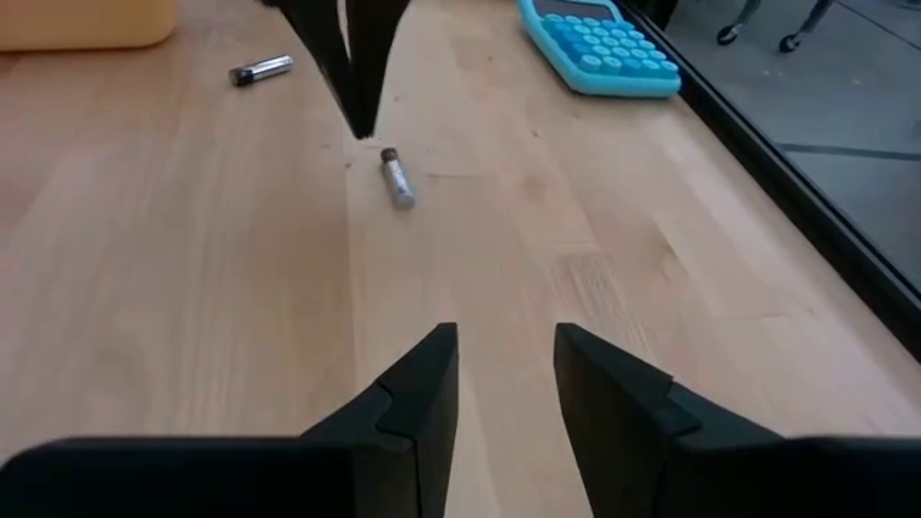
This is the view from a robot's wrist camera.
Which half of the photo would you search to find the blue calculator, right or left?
right
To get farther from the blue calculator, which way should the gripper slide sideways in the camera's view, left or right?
left
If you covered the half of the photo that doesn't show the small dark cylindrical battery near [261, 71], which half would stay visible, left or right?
left
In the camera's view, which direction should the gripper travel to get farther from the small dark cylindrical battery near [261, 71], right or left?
right
